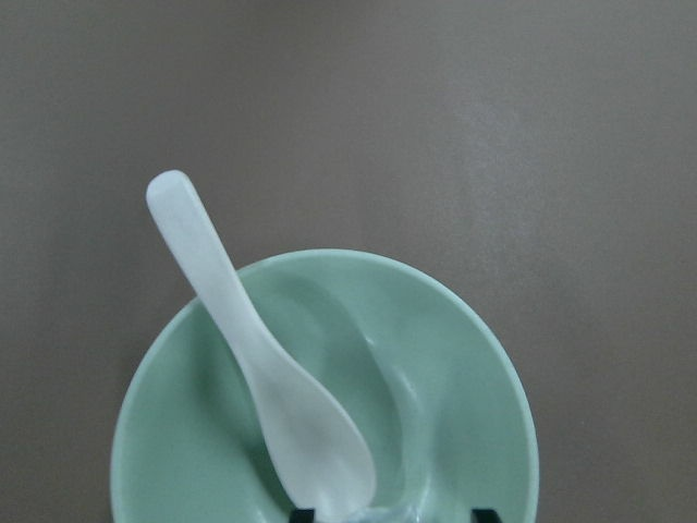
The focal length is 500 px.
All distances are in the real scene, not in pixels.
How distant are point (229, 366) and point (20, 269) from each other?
13.0 centimetres

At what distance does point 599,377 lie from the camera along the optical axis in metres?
0.22

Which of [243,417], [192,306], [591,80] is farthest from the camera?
[591,80]

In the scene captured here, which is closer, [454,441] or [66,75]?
[454,441]

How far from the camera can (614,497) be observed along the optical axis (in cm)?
20.3

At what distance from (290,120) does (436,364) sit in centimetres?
16.6

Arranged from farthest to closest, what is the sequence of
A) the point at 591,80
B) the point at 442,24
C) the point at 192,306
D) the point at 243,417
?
1. the point at 442,24
2. the point at 591,80
3. the point at 243,417
4. the point at 192,306

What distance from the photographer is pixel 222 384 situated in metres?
0.20

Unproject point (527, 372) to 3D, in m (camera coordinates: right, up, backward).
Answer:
(0.079, -0.050, -0.225)

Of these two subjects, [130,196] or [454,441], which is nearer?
[454,441]

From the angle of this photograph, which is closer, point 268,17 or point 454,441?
point 454,441

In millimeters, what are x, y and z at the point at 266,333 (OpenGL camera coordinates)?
(-33, -29, -196)

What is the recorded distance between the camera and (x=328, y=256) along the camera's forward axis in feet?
0.62

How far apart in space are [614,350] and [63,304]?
10.17 inches

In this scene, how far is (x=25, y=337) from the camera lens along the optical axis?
23.4 centimetres

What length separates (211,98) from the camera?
29.4 centimetres

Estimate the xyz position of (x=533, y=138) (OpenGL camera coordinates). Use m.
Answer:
(0.102, 0.067, -0.280)

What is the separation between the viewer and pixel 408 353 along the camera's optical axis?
0.655 ft

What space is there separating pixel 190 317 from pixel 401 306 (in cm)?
7.9

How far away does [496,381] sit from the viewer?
180 millimetres

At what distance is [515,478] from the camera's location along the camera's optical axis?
0.17 meters

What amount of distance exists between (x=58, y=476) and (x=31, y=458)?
1.5 centimetres

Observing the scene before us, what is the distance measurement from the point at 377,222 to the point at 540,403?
0.11 metres
